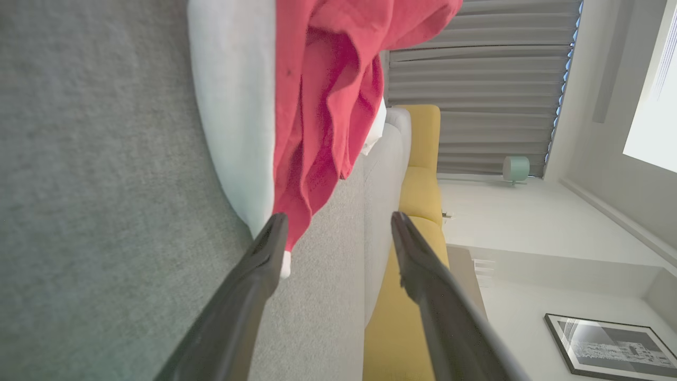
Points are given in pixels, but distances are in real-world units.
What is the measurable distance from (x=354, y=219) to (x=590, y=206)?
334.4 cm

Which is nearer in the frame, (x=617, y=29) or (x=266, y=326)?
(x=266, y=326)

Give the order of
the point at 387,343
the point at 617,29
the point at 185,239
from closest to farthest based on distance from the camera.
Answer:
the point at 185,239 → the point at 387,343 → the point at 617,29

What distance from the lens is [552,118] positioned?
3.10 metres

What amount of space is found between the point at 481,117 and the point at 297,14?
3.87m

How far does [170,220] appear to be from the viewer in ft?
0.33

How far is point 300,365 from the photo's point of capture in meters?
0.21

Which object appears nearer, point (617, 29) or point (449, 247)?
point (449, 247)

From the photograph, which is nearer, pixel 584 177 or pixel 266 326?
pixel 266 326

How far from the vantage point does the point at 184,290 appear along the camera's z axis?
4.23 inches

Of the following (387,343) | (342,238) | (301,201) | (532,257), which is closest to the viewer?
(301,201)

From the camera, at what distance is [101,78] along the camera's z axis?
74 millimetres

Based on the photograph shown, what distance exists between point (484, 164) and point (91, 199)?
4.08 metres

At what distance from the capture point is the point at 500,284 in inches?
77.12

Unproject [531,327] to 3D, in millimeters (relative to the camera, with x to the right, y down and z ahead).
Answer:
(1225, 797, 1591)

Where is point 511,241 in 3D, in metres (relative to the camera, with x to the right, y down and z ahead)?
(1.360, 0.307, 1.999)

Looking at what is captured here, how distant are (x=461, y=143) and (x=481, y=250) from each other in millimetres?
2047

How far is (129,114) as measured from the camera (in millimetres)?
83

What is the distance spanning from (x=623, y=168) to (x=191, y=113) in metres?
3.60

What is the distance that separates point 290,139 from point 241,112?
0.02 m

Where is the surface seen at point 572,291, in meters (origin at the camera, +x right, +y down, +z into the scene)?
(1.741, 0.665, 1.847)

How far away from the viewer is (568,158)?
3.14m

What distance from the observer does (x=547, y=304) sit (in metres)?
1.76
